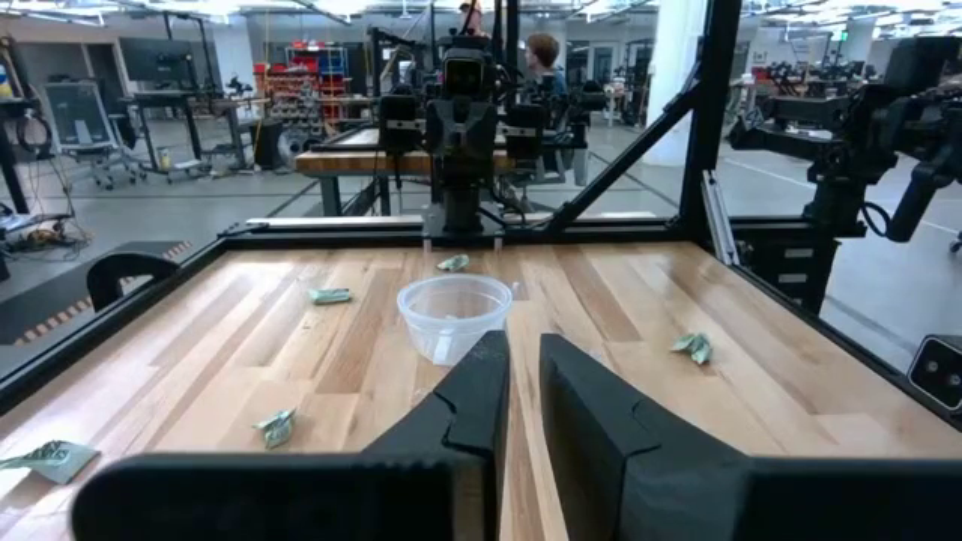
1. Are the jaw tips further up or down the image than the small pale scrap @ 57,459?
up
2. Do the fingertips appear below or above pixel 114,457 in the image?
above
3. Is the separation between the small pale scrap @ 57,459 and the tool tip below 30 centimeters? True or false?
false
